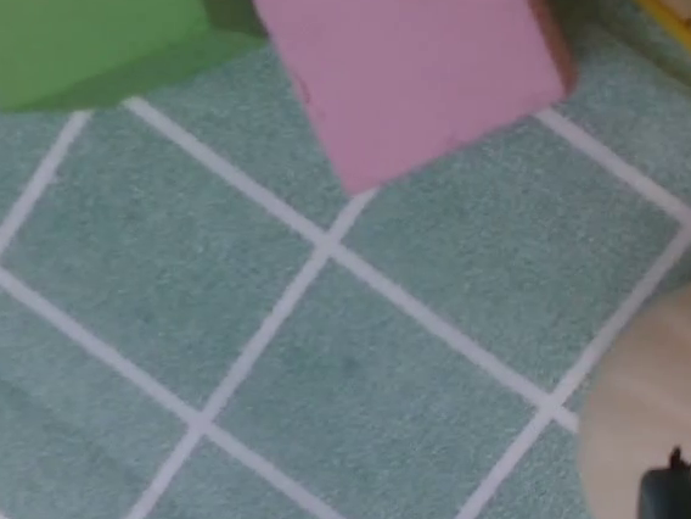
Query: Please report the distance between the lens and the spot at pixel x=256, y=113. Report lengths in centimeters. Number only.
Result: 19.0
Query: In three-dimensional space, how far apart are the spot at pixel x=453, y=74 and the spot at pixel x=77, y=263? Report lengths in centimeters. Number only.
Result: 9.2
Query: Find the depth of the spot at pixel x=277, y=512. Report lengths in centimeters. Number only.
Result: 20.1
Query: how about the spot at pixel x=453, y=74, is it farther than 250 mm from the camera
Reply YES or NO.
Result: NO
